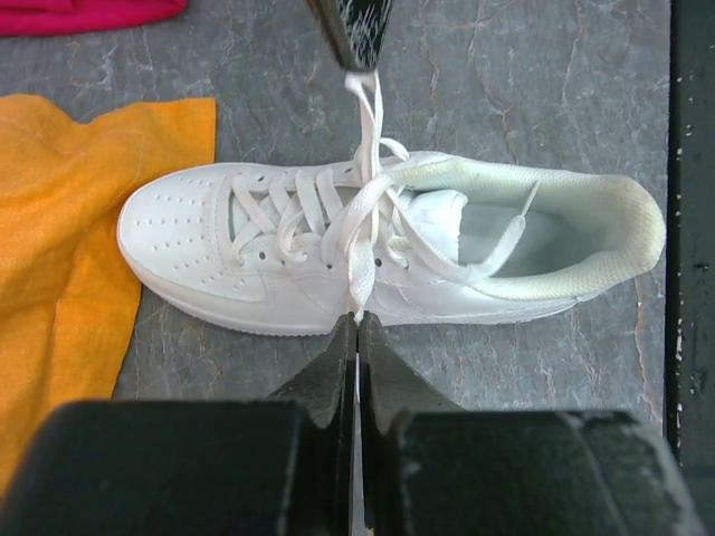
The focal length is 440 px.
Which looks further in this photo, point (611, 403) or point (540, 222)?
point (611, 403)

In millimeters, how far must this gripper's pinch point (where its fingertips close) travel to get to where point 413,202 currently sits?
69

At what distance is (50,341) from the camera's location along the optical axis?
0.246 metres

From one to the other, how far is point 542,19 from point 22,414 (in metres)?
0.411

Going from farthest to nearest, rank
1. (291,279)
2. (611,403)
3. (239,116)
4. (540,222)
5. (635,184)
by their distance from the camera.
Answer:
(239,116) > (611,403) > (540,222) > (291,279) > (635,184)

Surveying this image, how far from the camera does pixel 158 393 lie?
0.283 meters

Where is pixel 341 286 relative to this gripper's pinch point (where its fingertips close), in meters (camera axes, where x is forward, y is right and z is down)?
(0.065, -0.009, -0.010)

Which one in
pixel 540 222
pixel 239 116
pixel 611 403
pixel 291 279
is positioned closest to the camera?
pixel 291 279

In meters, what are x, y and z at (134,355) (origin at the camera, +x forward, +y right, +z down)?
(0.287, -0.151, 0.057)

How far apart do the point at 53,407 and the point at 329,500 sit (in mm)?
259

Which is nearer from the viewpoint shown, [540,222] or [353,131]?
[540,222]

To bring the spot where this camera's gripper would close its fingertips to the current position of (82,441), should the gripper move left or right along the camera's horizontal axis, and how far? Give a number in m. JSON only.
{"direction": "left", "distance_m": 0.019}

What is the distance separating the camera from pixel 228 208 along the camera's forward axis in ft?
0.741

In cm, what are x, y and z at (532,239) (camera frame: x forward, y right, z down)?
(25.9, 10.0, -1.8)

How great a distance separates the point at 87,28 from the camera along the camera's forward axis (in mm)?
314

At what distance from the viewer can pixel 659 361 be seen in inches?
11.13

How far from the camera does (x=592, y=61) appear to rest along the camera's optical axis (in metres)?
0.311

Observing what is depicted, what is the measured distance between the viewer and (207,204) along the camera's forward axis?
0.234 meters

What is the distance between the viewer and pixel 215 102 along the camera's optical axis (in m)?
0.307

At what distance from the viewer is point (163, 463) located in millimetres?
31

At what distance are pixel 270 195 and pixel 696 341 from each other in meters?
0.283

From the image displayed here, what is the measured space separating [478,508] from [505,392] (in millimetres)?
272

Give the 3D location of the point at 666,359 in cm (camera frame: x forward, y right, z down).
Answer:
(28.3, 19.7, 5.9)

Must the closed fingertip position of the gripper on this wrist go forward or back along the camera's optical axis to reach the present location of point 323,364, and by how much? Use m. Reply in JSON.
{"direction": "back", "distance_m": 0.049}

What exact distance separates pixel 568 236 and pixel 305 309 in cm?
15.1

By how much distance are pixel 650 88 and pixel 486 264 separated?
0.230 metres

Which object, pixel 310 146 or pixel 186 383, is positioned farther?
pixel 310 146
